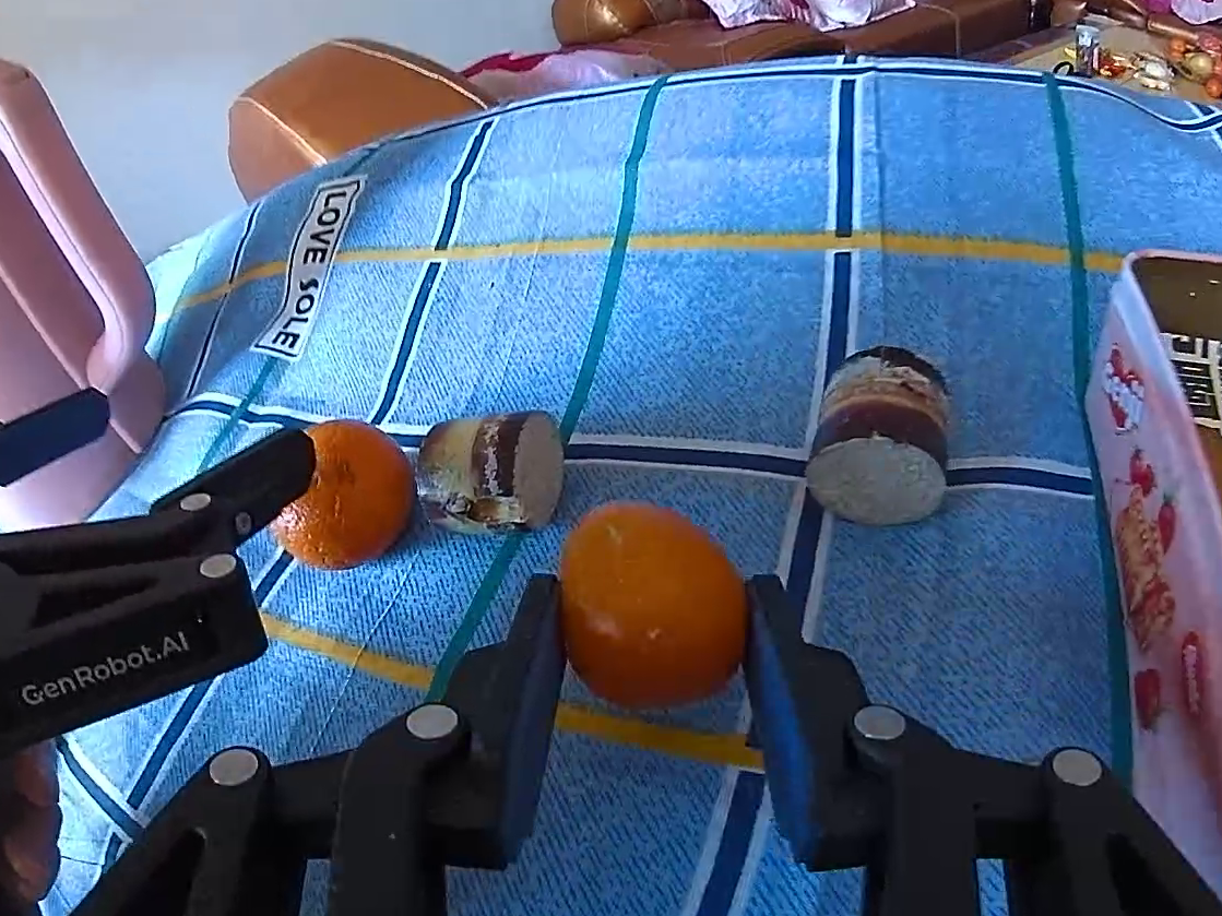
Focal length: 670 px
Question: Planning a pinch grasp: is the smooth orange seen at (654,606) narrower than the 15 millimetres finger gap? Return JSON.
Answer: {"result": false}

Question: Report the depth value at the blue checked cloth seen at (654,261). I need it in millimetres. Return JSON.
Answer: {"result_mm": 227}

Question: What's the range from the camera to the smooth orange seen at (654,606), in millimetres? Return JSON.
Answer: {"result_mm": 102}

